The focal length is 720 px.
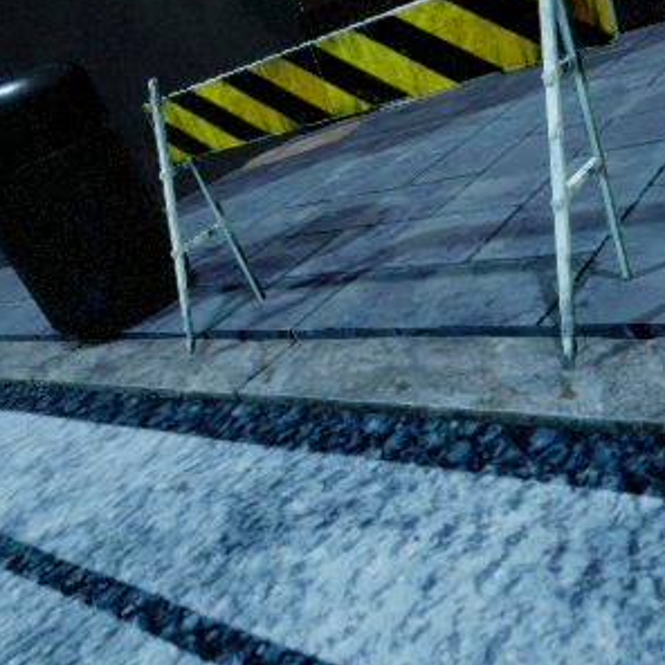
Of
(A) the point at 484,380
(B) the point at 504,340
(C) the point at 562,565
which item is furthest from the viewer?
(B) the point at 504,340

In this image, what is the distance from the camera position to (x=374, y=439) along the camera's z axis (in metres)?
1.59

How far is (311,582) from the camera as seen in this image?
1.21 m

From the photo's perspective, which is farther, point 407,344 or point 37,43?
point 37,43

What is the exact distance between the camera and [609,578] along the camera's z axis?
3.12 feet

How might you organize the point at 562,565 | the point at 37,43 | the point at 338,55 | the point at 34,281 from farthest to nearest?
1. the point at 37,43
2. the point at 34,281
3. the point at 338,55
4. the point at 562,565

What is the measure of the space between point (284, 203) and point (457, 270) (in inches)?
76.8

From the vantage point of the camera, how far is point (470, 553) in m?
1.11

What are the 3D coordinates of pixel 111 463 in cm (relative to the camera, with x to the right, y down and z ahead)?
(-57, 35, 200)

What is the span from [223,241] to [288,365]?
1.70m

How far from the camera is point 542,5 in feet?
4.37

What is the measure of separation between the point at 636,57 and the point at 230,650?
368 centimetres

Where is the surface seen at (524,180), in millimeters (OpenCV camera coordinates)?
(708, -546, 2557)

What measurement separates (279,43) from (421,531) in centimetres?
547

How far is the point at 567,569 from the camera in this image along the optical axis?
1000 millimetres

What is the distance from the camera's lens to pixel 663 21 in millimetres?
4332

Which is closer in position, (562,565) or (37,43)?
(562,565)

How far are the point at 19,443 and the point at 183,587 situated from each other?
4.20 ft

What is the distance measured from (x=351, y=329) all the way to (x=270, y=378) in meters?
0.26

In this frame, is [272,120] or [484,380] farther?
[272,120]

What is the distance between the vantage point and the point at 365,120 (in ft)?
17.6

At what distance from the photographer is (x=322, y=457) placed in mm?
1618

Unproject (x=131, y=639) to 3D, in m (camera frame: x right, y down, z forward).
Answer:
(-0.34, 0.54, 1.29)
